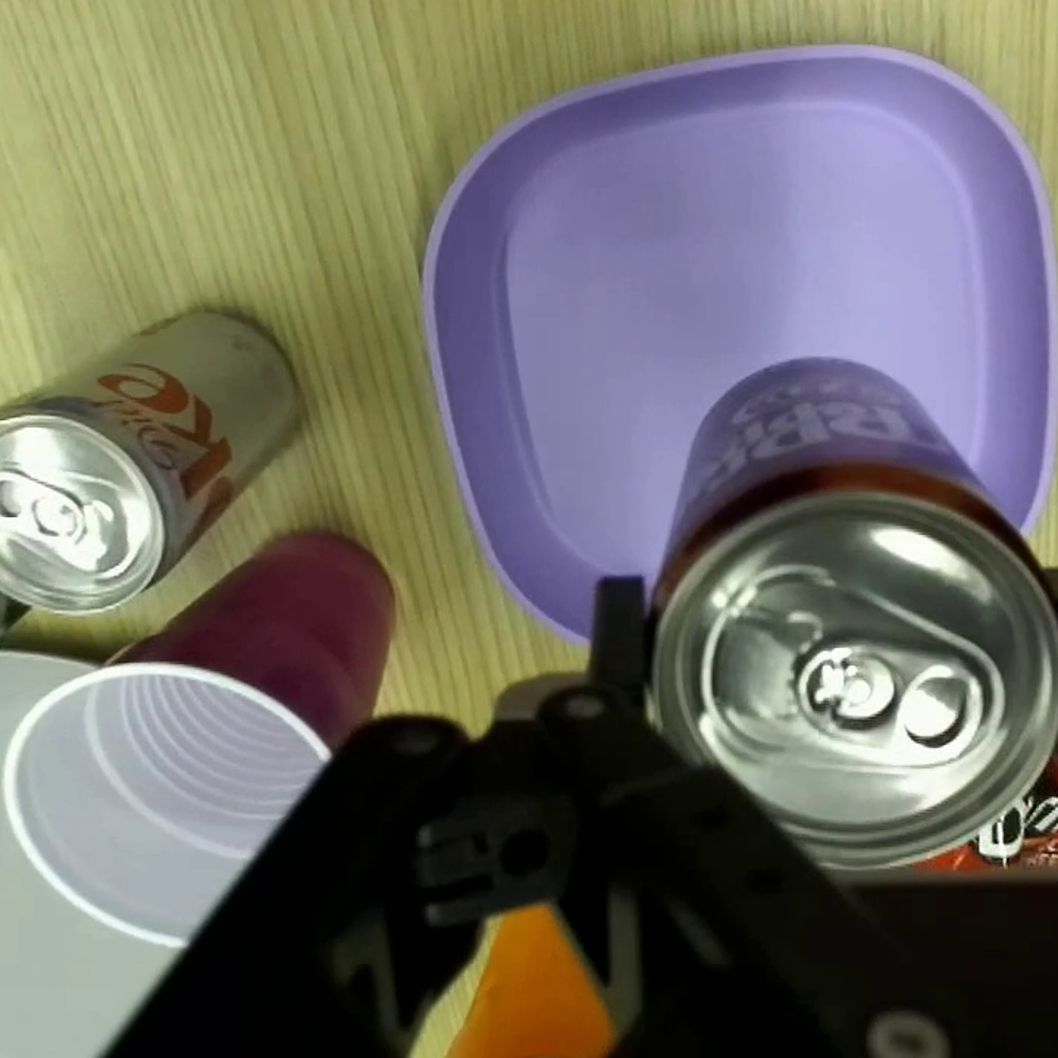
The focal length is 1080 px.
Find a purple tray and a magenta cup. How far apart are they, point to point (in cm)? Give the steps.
Purple tray: pixel (751, 210), depth ≈ 33.2 cm
Magenta cup: pixel (163, 761), depth ≈ 32.3 cm
Gap across the image ≈ 24.4 cm
Depth gap = 33.2 − 32.3 = 0.9 cm
Distance = √(gap across the image² + depth gap²) = √(24.4² + 0.9²) = 24.4 cm
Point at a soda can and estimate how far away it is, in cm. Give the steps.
Pixel: (97, 472)
Edge pixels: (76, 370), (178, 557)
Apparent size = √((178 − 76)² + (557 − 370)²) = 213 px
Real size ≈ 5.4 cm
Depth = focal length × real size ÷ apparent size = 1080 × 5.4 ÷ 213 = 27.4 cm
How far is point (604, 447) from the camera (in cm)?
36.3
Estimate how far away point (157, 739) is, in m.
0.33
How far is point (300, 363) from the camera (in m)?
0.36
